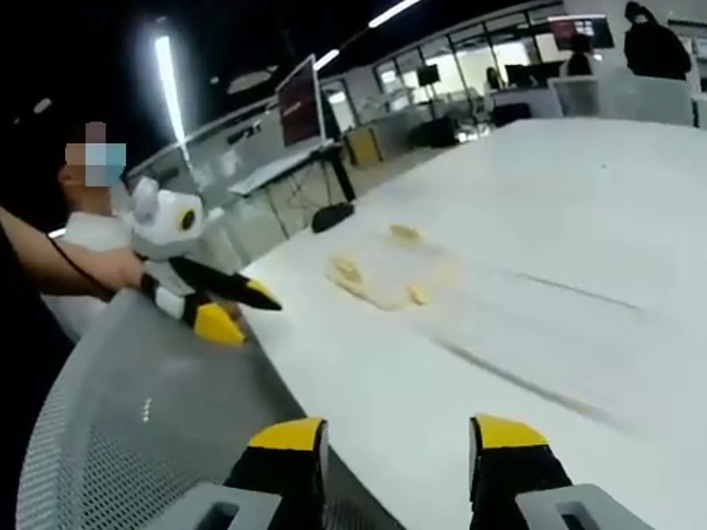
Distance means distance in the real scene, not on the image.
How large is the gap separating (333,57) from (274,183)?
541.3cm

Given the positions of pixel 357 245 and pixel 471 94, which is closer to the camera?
pixel 357 245

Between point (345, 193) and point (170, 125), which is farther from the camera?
point (170, 125)

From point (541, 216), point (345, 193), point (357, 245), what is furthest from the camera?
point (345, 193)

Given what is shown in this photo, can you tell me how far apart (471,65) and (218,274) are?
5848mm

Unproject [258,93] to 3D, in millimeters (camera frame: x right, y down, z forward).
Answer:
(-1806, -3082, 4769)

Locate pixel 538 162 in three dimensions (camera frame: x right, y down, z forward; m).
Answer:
(0.373, -0.217, 0.526)

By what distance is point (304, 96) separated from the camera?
74.8cm

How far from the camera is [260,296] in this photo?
13.14 inches

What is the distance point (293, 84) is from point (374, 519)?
3.214ft

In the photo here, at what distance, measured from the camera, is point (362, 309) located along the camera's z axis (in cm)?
33.7

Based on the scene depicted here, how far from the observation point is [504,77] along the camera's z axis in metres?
4.12

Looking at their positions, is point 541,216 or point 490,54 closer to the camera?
point 541,216

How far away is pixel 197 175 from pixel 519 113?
538.0 centimetres

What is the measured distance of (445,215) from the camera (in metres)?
0.46

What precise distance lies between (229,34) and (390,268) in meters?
4.33

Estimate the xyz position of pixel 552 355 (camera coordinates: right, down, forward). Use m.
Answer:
(0.144, 0.067, 0.183)

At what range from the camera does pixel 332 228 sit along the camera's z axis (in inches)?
24.35

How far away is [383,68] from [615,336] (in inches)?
236.26

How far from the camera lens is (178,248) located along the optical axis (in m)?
0.29

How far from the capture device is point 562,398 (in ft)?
0.50

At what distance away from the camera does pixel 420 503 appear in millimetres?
139

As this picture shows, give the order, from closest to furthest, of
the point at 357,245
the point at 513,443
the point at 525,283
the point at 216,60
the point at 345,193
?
1. the point at 513,443
2. the point at 525,283
3. the point at 357,245
4. the point at 345,193
5. the point at 216,60
